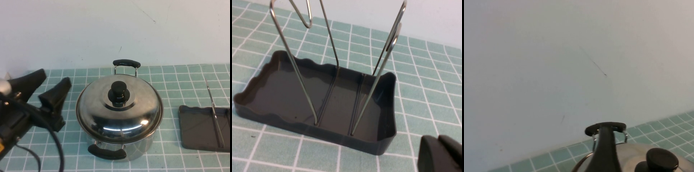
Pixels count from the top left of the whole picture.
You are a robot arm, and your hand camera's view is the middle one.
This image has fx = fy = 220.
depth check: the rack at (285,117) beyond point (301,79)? yes
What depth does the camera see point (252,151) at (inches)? About 10.7 in.
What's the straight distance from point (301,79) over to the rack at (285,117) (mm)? About 73 mm.
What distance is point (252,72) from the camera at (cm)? It's roughly 37.7 cm from the lens.
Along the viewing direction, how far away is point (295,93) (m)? 0.362 m or so.
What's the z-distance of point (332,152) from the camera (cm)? Roughly 29.7 cm.
